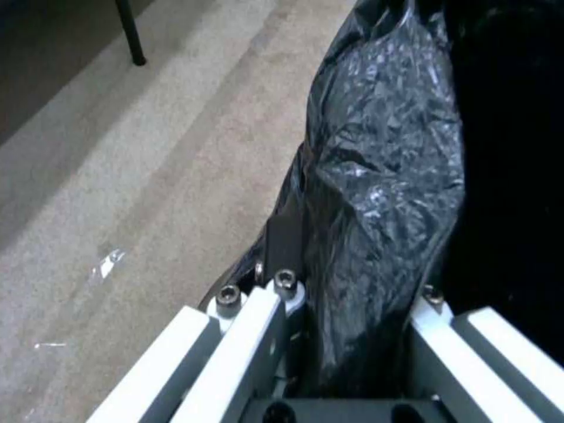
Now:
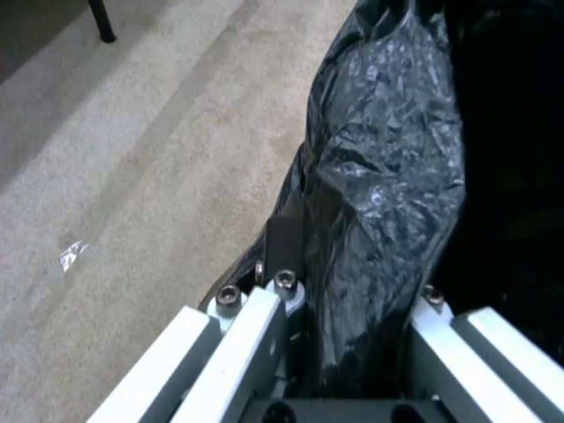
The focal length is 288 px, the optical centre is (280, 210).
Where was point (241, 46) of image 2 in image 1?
[262, 68]
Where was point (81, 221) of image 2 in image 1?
[118, 231]
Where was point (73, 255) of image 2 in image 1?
[111, 263]
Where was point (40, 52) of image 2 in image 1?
[79, 75]
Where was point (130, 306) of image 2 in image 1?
[163, 311]
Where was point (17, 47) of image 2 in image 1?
[59, 71]
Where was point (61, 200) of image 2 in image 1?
[100, 212]
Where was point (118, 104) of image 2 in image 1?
[149, 123]
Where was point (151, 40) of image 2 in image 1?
[179, 63]
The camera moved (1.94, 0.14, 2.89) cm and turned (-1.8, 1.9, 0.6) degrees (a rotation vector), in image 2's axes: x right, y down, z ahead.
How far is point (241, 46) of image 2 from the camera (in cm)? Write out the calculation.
Match in image 1: (262, 68)
Lens distortion: small, but non-square pixels can throw off triangulation
Depth by eye ≈ 63.4 cm
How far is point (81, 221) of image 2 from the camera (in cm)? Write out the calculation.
Match in image 1: (118, 231)
Lens distortion: small
Without the rotation = (118, 231) rotated by (1.8, -1.9, -0.6) degrees = (106, 224)
Parallax in x = 106 - 81 = 25 px
Pixels from centre = 106 - 280 = -174 px
Depth = (focal length × move right - pixels from centre × move ahead) / parallax = (288 × 1.94 - (-174) × 2.89) / 25 = (558.72 - (-502.86)) / 25 = 1061.58 / 25 = 42.5 cm
